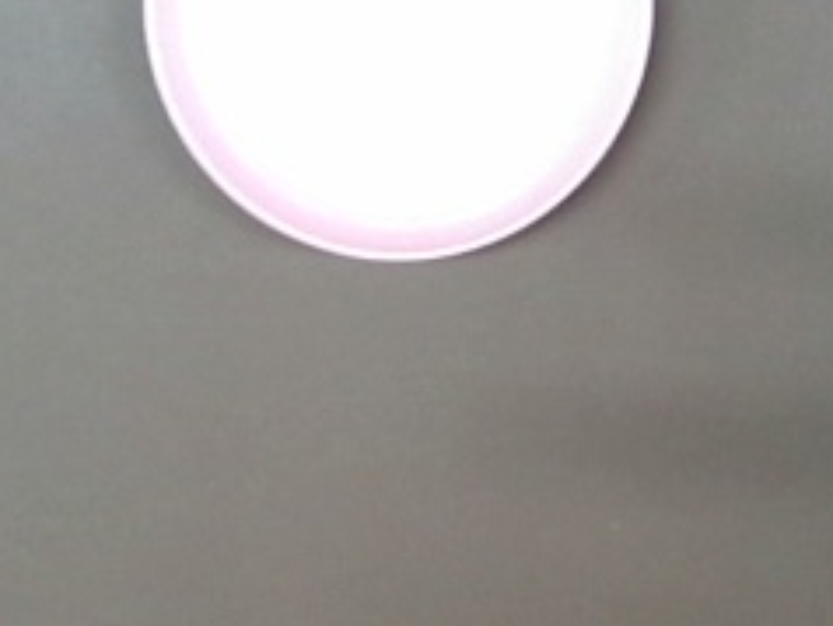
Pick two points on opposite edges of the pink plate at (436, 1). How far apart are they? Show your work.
Real size: about 20.2 cm
Opposite edges: (145, 1), (656, 1)
Apparent size = 656 - 145 = 511 px
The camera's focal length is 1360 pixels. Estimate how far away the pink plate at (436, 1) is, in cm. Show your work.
Depth = focal length * real size / apparent size = 1360 * 20.2 / 511 = 53.8 cm
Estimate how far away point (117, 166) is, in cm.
56.7
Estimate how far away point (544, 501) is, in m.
0.589
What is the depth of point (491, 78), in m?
0.552
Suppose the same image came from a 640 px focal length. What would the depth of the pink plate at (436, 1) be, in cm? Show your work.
Depth = focal length * real size / apparent size = 640 * 20.2 / 511 = 25.3 cm
